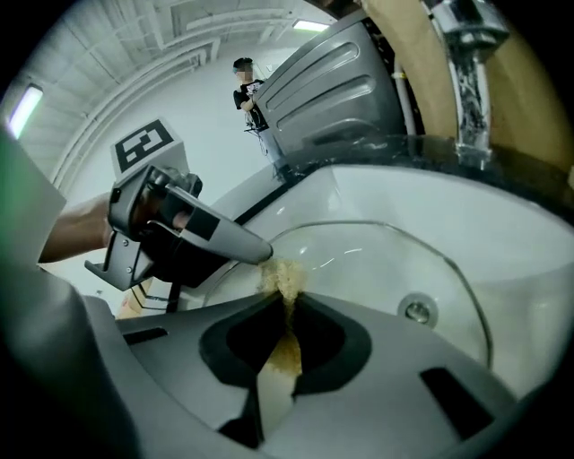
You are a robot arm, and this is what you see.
<question>Is it the spot at pixel 338,237 or the spot at pixel 282,296 that's closer to the camera?</question>
<answer>The spot at pixel 282,296</answer>
<question>How far would I have to move to get from the spot at pixel 336,222 to the spot at pixel 333,234 in a straight line?</question>
<answer>1.0 inches</answer>
<question>Looking at this photo, what's the depth of the spot at pixel 336,222?</question>
<answer>9.5 inches</answer>
<question>Say the depth of the spot at pixel 333,234.</question>
<answer>9.1 inches</answer>
<question>How far into the scene is the spot at pixel 389,229, counting from the camera?</question>
<answer>7.5 inches</answer>
<question>Which sits closer to the camera, the spot at pixel 287,124 or the spot at pixel 319,209, in this frame?</question>
<answer>The spot at pixel 319,209</answer>
<question>Estimate the true distance between the spot at pixel 389,229 and the spot at pixel 287,124.</question>
<answer>20.5 inches</answer>
<question>how far is it the spot at pixel 319,209 to the spot at pixel 338,237</question>
<answer>2.3 inches</answer>
